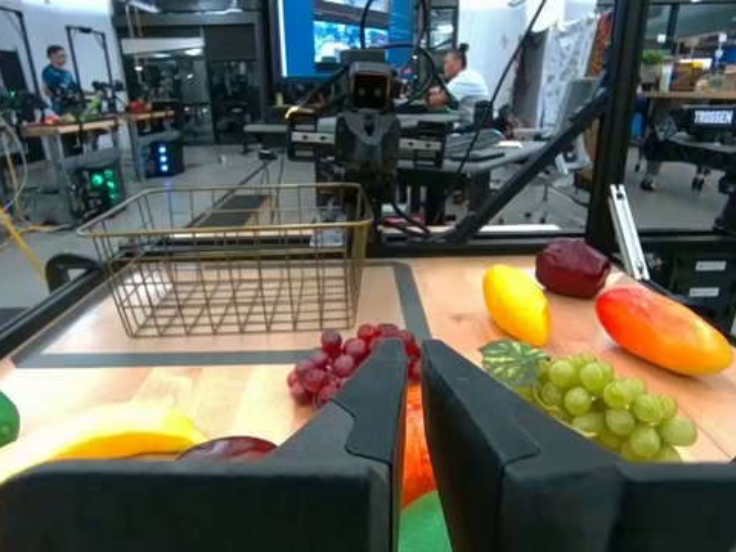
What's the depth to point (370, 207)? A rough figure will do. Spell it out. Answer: Twenty-seven inches.
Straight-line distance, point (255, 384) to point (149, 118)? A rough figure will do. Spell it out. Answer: Two hundred nine inches.
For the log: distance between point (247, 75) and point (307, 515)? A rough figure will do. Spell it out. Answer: Two hundred eighteen inches.
